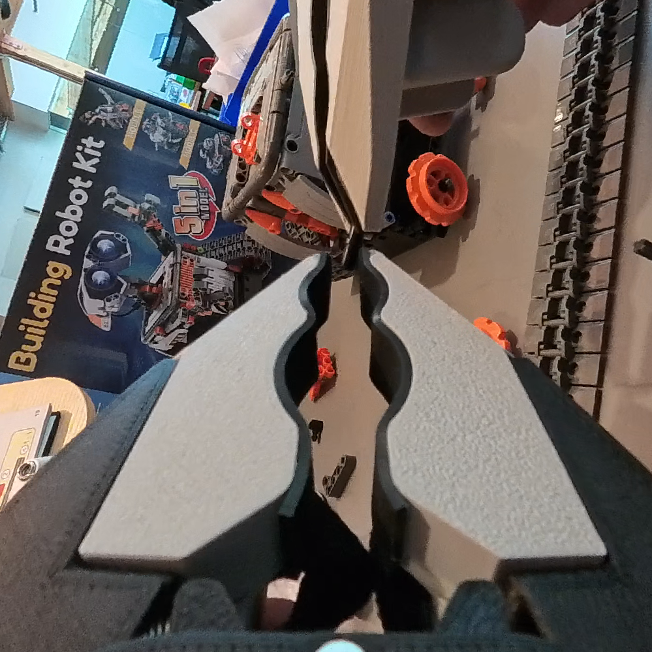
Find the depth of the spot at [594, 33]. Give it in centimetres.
22.0 centimetres.
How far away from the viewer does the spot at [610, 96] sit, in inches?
8.3 inches.
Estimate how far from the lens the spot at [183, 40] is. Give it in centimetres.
313.4 centimetres.
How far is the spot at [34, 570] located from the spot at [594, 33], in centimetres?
26.8 centimetres.
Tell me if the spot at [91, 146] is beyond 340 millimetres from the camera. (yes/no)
Yes.
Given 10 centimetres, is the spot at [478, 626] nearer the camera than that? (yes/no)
Yes.
